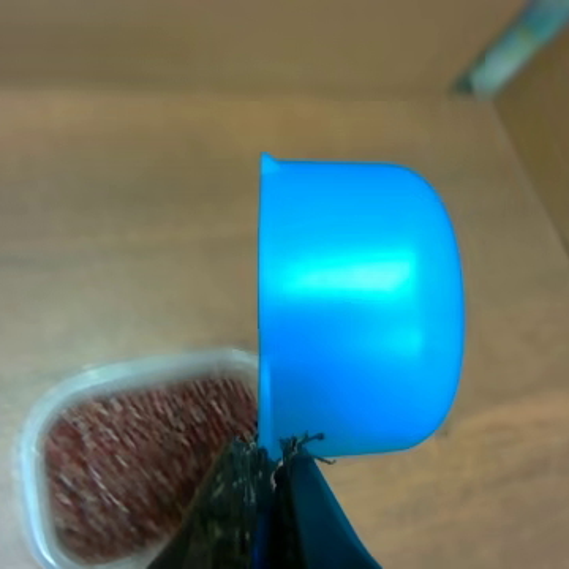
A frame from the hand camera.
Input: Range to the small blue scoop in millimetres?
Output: About 106 mm.
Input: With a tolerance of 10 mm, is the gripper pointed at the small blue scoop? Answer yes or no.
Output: No.
